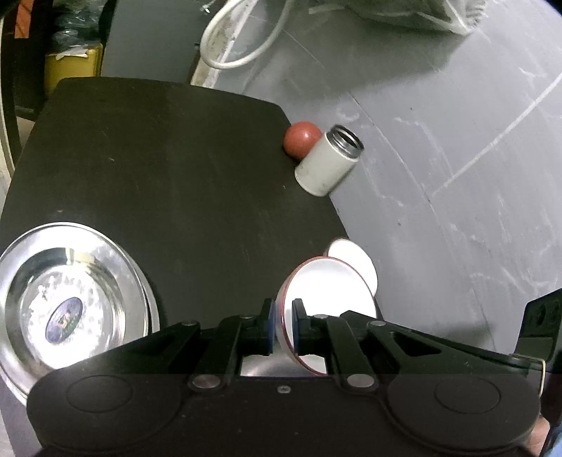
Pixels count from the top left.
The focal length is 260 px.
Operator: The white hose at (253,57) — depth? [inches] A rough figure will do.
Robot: 21
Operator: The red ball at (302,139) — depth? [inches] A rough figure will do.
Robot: 16
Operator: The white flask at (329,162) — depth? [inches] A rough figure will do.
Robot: 15
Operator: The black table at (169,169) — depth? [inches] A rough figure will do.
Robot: 12
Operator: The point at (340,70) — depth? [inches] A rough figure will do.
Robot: 16
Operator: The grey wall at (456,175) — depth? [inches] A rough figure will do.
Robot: 11
